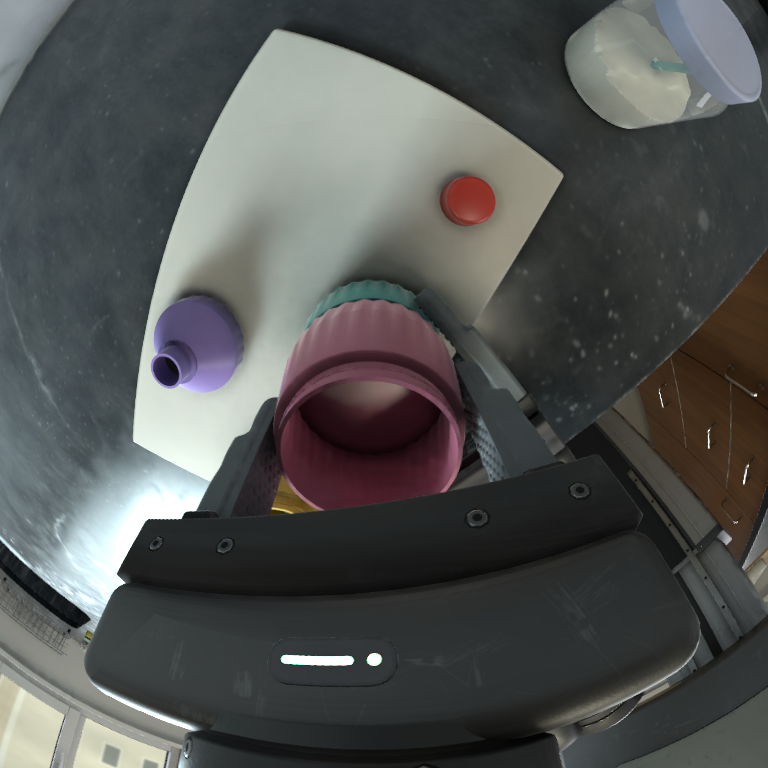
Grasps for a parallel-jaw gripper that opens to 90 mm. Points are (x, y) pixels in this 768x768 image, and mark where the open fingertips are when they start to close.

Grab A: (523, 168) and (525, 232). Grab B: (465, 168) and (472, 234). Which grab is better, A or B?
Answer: B

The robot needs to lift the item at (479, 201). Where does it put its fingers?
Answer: [[453, 161], [477, 241]]

